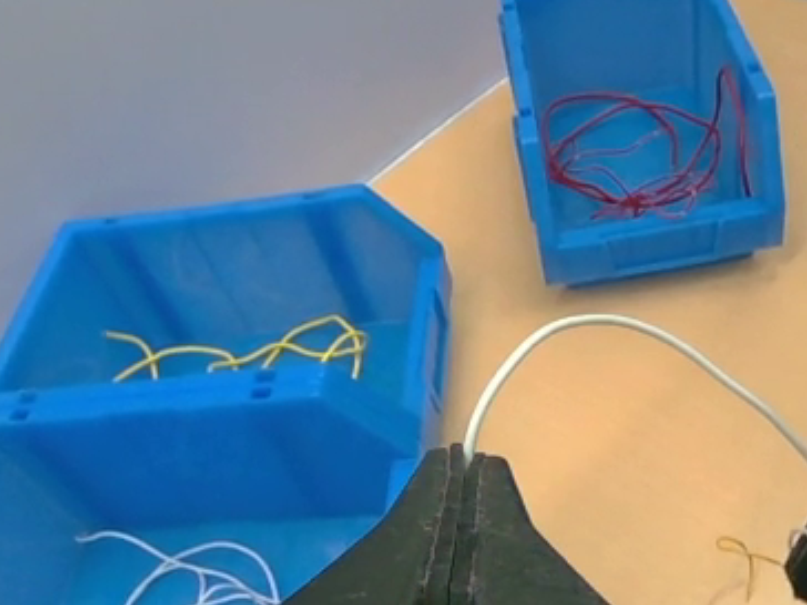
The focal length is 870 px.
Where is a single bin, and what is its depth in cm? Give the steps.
Pixel: (641, 233)
Edges: (515, 142), (771, 91)
Span in pixels = √((771 − 515)² + (142 − 91)²) = 261 px
Actual span ≈ 15.2 cm
Depth = focal length × actual span ÷ span in pixels = 870 × 15.2 ÷ 261 = 50.7 cm
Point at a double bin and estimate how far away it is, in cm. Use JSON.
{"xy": [211, 424], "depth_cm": 43.7}
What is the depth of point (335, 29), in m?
0.63
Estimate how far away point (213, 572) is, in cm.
48.5
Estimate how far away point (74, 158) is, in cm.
53.4
